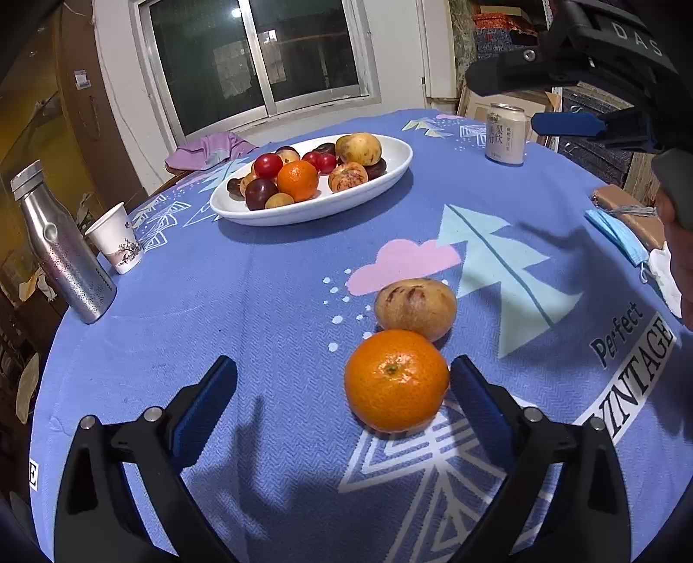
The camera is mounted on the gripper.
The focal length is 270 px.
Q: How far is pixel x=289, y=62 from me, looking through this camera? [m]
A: 1.041 m.
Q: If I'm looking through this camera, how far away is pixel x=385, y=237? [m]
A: 0.227 m, roughly.
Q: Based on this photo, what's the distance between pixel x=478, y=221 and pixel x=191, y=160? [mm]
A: I'd say 1135 mm.
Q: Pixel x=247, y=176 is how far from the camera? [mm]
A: Around 284 mm.
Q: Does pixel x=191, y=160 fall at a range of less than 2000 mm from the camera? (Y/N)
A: Y.
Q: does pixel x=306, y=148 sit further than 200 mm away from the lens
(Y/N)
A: Y.
